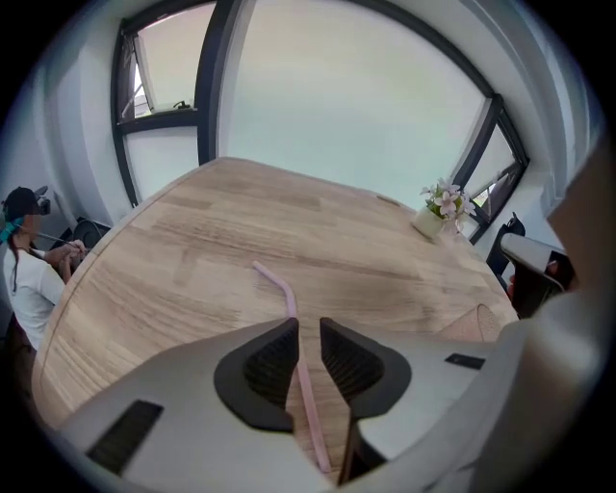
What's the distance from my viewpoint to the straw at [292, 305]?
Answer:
About 0.149m.
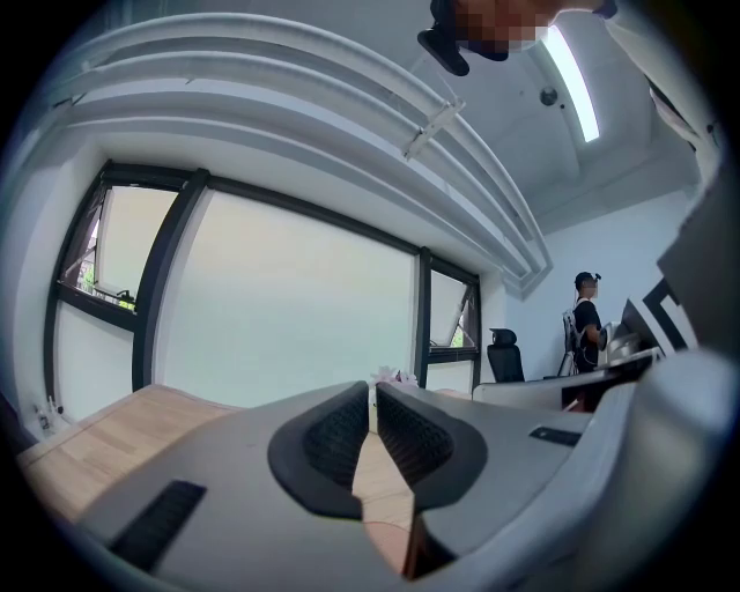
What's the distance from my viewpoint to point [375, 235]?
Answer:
About 1.196m.
